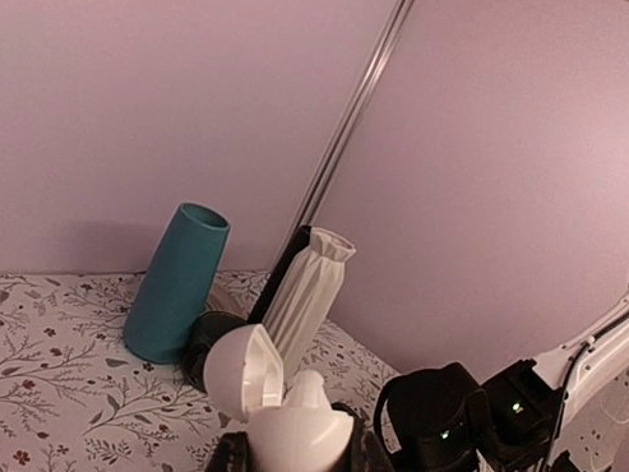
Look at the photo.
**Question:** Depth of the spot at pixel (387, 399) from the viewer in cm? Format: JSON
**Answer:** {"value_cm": 30.6}

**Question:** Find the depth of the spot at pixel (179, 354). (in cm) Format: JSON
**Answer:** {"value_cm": 55.7}

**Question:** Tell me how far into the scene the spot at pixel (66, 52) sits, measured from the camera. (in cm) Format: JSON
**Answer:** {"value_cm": 47.7}

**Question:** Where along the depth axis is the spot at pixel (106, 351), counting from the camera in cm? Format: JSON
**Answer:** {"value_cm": 52.3}

